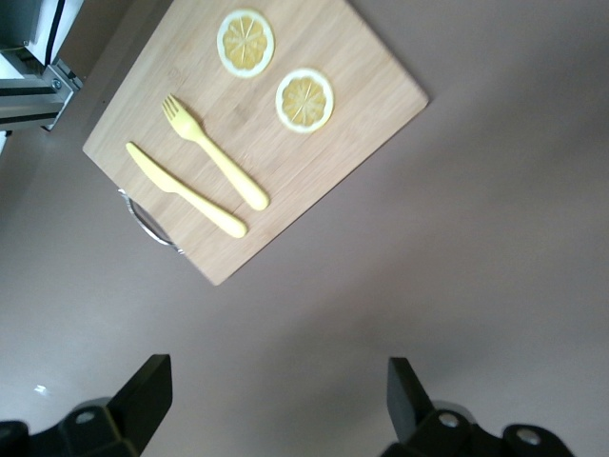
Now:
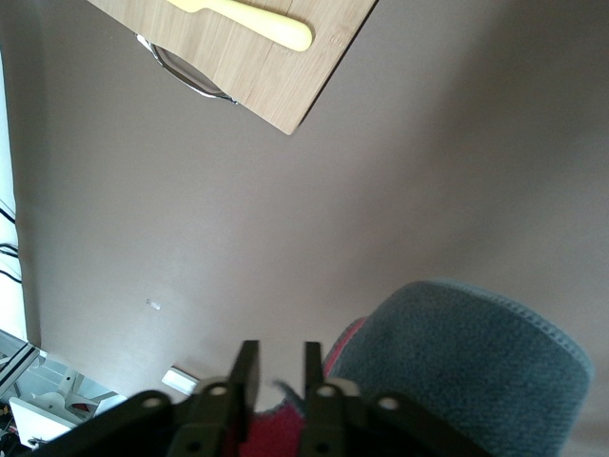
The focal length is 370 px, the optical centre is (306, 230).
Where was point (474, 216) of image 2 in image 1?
[343, 375]
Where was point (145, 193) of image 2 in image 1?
[80, 294]
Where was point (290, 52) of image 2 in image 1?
[229, 236]
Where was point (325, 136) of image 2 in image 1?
[243, 292]
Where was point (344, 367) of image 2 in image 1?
moved
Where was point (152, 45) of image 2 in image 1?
[129, 198]
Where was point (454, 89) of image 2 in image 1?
[336, 286]
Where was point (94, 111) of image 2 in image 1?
[61, 223]
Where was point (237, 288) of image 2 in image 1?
hidden
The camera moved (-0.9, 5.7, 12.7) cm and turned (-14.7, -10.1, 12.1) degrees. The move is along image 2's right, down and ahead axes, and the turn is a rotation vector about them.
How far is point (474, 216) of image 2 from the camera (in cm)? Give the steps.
Match in image 1: (343, 375)
Lens distortion: small
Corrected for the turn = (343, 375) rotated by (14.7, 10.1, -12.1) degrees = (426, 260)
Disparity in x = 426 - 474 = -48 px
Pixels from centre = 426 - 306 = 120 px
Depth = (focal length × move right - pixels from centre × move ahead) / disparity = (370 × (-0.9) - 120 × 12.7) / (-48) = (-333 - 1524) / (-48) = -1857 / (-48) = 38.7 cm
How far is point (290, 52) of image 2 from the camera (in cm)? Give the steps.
Match in image 1: (229, 236)
Lens distortion: small
Corrected for the turn = (229, 236) rotated by (14.7, 10.1, -12.1) degrees = (287, 150)
Disparity in y = 150 - 52 = 98 px
Pixels from centre = 150 - 230 = -80 px
Depth = (focal length × move down - pixels from centre × move ahead) / disparity = (370 × 5.7 - (-80) × 12.7) / 98 = (2109 - (-1016)) / 98 = 3125 / 98 = 31.9 cm
